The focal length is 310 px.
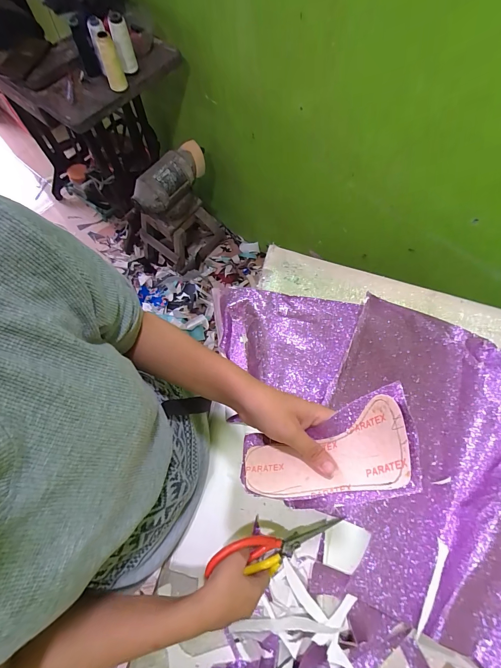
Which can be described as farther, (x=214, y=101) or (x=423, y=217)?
(x=214, y=101)

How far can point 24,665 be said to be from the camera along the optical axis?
0.305 meters

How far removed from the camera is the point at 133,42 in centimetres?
86.1

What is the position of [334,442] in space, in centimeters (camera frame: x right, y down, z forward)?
(8.2, 10.4, 30.0)

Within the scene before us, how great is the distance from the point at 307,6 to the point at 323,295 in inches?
22.60

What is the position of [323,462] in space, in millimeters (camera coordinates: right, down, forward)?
(68, 120, 289)

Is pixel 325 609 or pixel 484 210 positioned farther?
pixel 484 210

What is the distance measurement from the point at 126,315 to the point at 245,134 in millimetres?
1093

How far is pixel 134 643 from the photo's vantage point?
1.090 feet

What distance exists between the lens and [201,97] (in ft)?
3.519

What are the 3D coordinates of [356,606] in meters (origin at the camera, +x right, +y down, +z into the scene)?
(0.149, 0.382, 0.436)

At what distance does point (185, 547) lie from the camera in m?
0.472

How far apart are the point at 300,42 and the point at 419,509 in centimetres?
100.2

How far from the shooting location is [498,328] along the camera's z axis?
0.595m

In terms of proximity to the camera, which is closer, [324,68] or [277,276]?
[277,276]

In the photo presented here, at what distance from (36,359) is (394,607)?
1.838 feet

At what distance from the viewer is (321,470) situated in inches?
11.38

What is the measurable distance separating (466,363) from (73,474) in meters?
0.613

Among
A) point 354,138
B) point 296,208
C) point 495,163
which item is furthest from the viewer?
point 296,208

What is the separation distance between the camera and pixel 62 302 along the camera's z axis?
24.0 cm

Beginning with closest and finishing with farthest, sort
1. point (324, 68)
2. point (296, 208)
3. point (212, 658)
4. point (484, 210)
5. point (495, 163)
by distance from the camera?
point (212, 658)
point (495, 163)
point (484, 210)
point (324, 68)
point (296, 208)

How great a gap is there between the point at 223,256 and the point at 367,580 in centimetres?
134.7

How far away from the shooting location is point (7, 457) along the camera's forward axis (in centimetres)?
18.9
